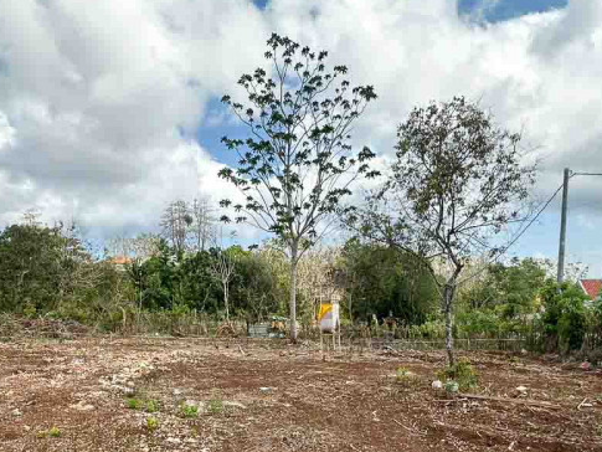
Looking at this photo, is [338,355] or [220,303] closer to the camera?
[338,355]

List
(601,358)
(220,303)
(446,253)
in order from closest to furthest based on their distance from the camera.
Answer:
1. (601,358)
2. (446,253)
3. (220,303)

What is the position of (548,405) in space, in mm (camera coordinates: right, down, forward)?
(2542, 1938, 4716)

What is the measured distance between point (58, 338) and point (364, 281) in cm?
900

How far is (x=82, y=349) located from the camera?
311 inches

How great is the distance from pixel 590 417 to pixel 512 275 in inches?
562

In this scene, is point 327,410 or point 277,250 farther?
point 277,250

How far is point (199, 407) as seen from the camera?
4107mm

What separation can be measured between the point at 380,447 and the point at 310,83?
1002 centimetres

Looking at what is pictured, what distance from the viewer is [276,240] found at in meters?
12.4

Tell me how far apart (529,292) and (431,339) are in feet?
24.7

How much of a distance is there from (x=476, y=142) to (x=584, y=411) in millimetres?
5512

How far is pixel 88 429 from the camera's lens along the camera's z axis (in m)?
3.26

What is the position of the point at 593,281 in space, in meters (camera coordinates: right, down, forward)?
(21.30, 4.76, 35.67)

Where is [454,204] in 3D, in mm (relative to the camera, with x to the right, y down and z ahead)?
(2801, -247, 9021)

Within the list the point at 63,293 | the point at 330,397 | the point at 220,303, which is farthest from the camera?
the point at 220,303

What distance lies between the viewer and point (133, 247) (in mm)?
16558

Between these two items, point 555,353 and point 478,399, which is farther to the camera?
point 555,353

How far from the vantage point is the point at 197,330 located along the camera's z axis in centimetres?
1131

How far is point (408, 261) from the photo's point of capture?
12594 mm

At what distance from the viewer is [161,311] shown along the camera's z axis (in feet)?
39.9

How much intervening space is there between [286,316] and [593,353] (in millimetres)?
7874

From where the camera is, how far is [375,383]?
5684 millimetres
